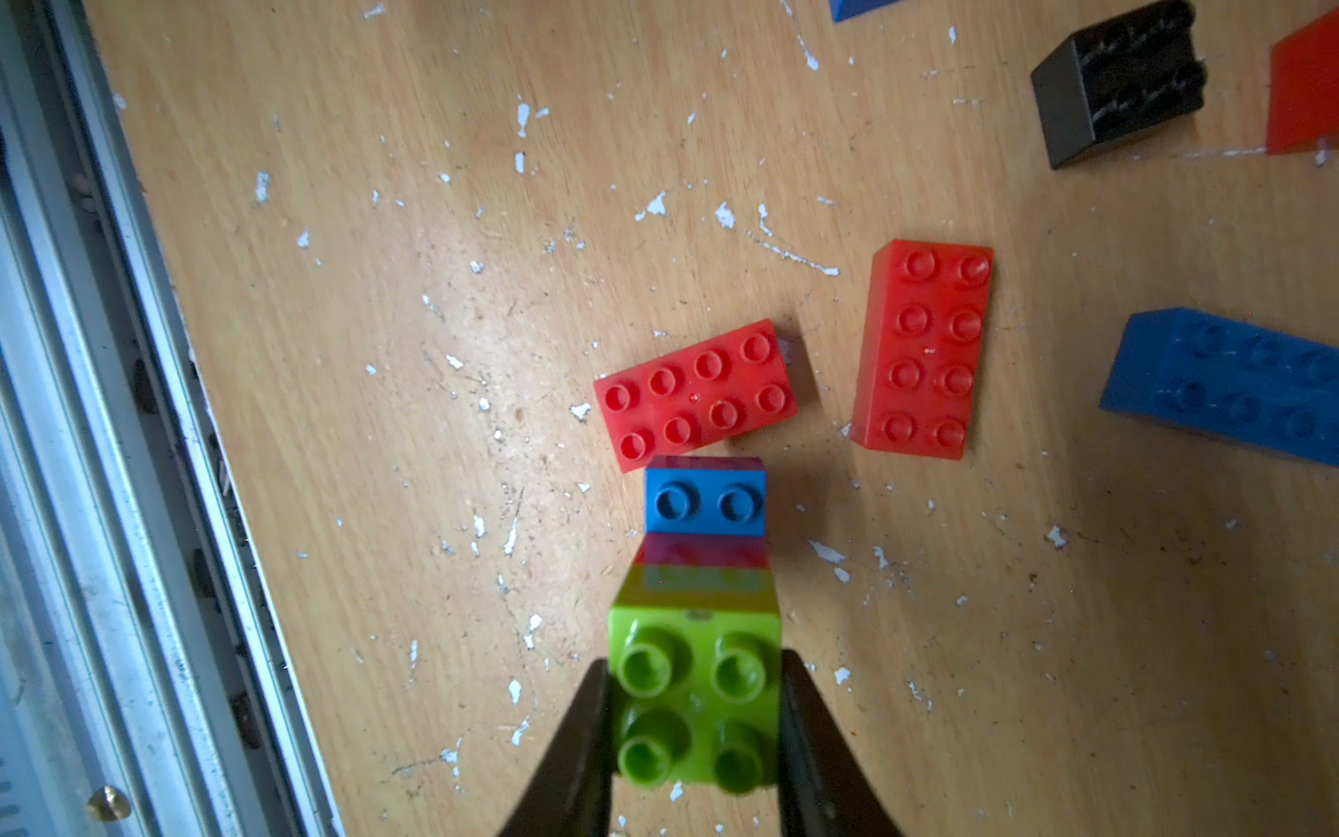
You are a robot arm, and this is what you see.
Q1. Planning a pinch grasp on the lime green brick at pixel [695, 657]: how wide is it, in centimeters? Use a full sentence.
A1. The lime green brick at pixel [695, 657] measures 2.8 centimeters across.

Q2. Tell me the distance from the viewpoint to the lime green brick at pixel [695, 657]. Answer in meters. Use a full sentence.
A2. The distance between the lens and the lime green brick at pixel [695, 657] is 0.080 meters.

